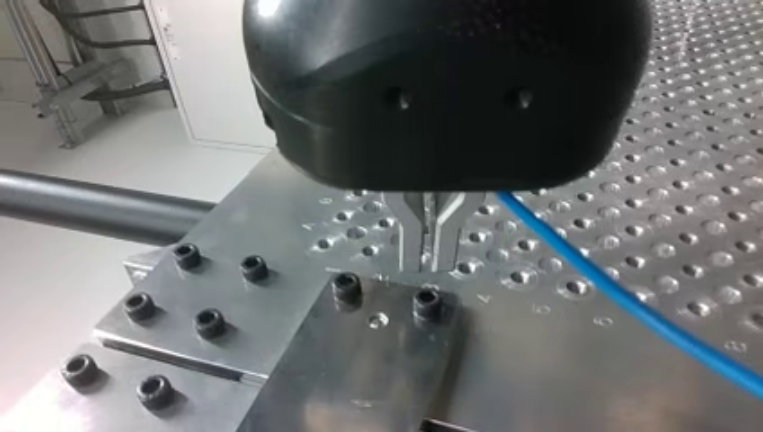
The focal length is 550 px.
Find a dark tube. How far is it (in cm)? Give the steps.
Location: (96, 209)
Endpoints: (99, 234), (107, 186)
Span in pixels = sqrt((107 - 99)^2 + (234 - 186)^2) = 49 px
True span ≈ 2.8 cm
Distance from the camera = focal length * true span / span in pixels = 550 * 2.8 / 49 = 31.4 cm
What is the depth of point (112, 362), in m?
0.18
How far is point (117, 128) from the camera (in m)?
1.89
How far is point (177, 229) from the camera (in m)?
0.30
